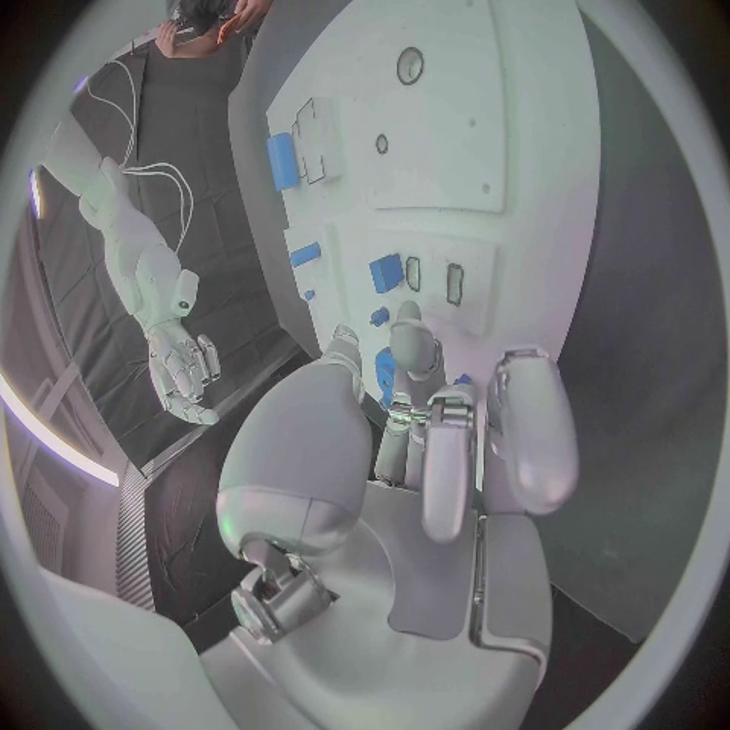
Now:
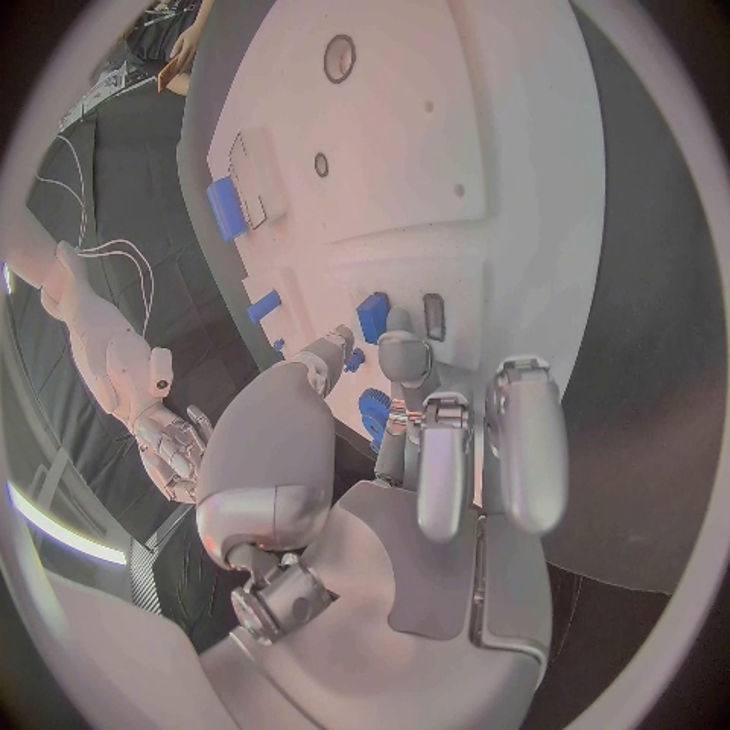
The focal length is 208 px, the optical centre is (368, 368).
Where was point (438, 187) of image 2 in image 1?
[470, 183]
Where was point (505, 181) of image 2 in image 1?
[520, 189]
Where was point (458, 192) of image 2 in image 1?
[485, 189]
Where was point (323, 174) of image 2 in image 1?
[382, 151]
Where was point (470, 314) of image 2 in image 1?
[482, 285]
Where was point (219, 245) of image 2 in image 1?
[264, 195]
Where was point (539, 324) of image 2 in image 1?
[536, 306]
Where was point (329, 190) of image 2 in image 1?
[384, 166]
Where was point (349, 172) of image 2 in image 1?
[403, 156]
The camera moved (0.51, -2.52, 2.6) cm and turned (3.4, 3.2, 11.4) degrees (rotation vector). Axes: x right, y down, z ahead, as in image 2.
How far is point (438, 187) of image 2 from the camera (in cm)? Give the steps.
Same point in image 1: (470, 183)
Lens distortion: too large to triangulate
Depth ≈ 7.3 cm
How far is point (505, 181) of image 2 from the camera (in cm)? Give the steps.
Same point in image 1: (520, 189)
Lens distortion: too large to triangulate
Depth ≈ 5.9 cm
